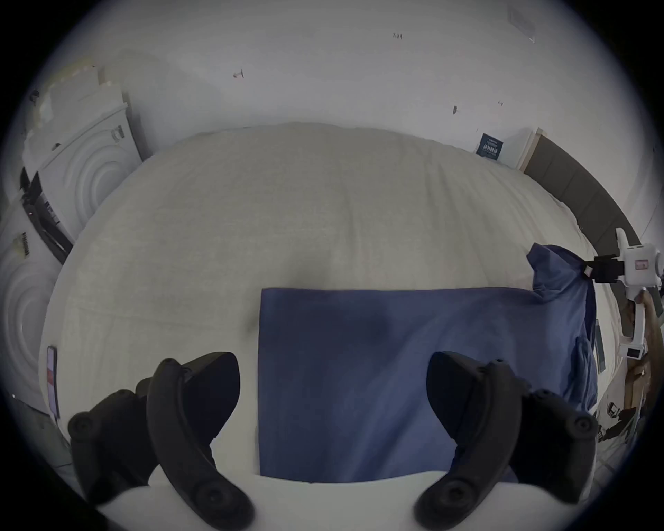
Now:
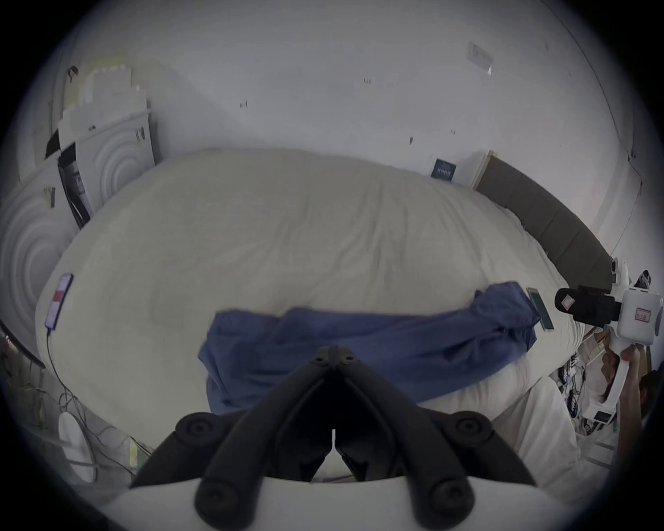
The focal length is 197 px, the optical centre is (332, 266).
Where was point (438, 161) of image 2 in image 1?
[484, 136]
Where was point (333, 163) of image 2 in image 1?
[366, 139]
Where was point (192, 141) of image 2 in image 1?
[182, 129]
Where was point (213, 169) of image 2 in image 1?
[200, 163]
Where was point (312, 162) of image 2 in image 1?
[338, 139]
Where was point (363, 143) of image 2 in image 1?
[397, 113]
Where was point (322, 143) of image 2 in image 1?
[345, 114]
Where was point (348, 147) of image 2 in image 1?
[378, 118]
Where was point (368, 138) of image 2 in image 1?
[403, 106]
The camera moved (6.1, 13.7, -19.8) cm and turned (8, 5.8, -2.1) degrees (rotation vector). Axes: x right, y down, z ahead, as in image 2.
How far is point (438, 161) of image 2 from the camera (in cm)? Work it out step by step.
Match in image 1: (484, 136)
Lens distortion: too large to triangulate
Depth ≈ 106.3 cm
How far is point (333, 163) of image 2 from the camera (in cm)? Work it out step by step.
Match in image 1: (366, 139)
Lens distortion: too large to triangulate
Depth ≈ 81.4 cm
